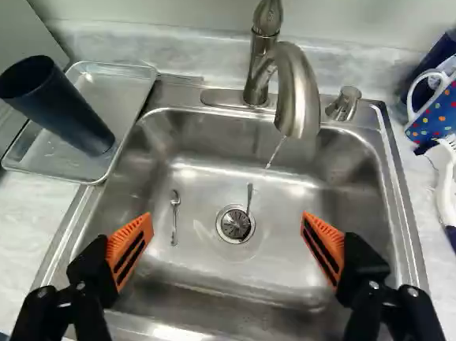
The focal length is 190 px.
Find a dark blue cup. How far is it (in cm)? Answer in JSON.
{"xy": [65, 107], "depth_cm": 28.5}
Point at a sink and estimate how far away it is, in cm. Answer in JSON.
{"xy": [281, 269], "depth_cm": 49.1}
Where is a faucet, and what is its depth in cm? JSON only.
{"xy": [297, 95], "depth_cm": 20.1}
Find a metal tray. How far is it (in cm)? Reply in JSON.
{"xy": [44, 147], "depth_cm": 40.4}
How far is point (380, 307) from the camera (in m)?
0.09
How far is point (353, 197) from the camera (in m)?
0.43
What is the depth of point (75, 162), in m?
0.39
